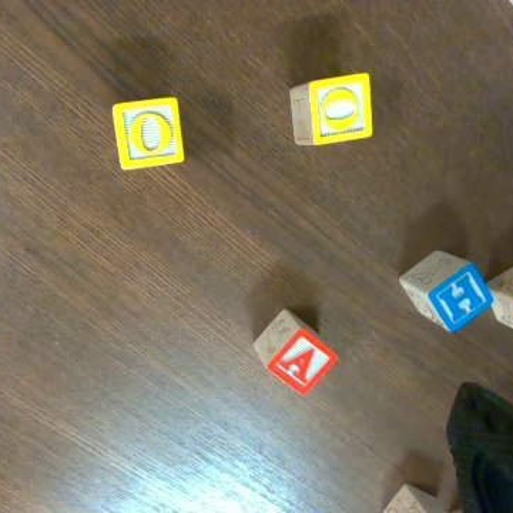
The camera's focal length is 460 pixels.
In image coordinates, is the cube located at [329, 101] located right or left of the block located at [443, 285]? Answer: left
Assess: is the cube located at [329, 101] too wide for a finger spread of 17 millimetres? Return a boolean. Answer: True
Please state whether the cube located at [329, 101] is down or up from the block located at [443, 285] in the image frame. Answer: up
